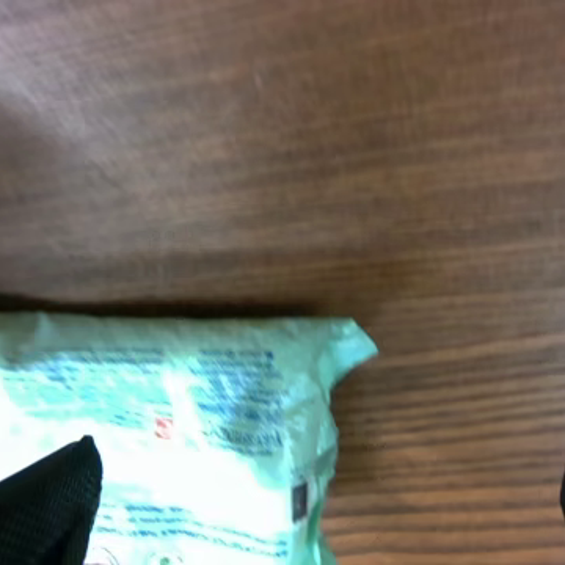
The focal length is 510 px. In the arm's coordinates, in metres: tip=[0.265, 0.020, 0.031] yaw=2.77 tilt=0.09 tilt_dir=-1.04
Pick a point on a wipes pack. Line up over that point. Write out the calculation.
Wipes pack: at (195, 394)
Going straight down, the gripper lands at: (340, 376)
Offset right in the image ≈ -0.032 m
Offset up in the image ≈ 0.000 m
Image right, in the arm's axes = (cos(yaw), sin(yaw)) = (cos(2.77), sin(2.77)) = (-0.932, 0.363)
Image up, in the arm's axes = (-sin(yaw), cos(yaw)) = (-0.363, -0.932)
Move = offset right × image right + offset up × image up = -0.032 × (-0.932, 0.363) + 0.000 × (-0.363, -0.932) = (0.030, -0.012) m
Goal = tip + move = (0.265, 0.020) + (0.030, -0.012) = (0.295, 0.008) m
Distance to move = √(0.030² + (-0.012)²) = 0.032 m
Lined up before moving (within 0.02 m)? 0.032 ≥ 0.02, so no
